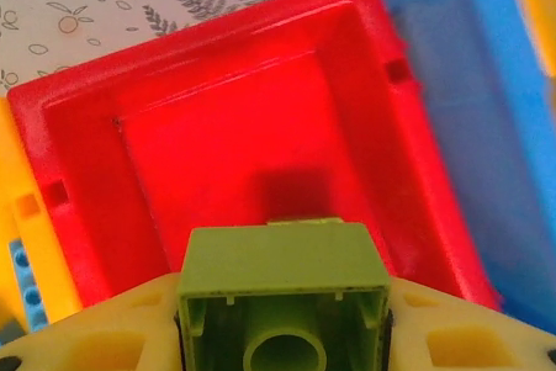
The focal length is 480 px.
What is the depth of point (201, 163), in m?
0.221
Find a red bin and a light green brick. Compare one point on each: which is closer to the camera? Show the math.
Red bin: pixel (247, 106), depth ≈ 22.2 cm
Light green brick: pixel (285, 291), depth ≈ 7.4 cm
Compare the depths: 7.4 < 22.2
Closer: light green brick
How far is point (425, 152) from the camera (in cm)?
15.1
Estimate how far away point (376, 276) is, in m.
0.076
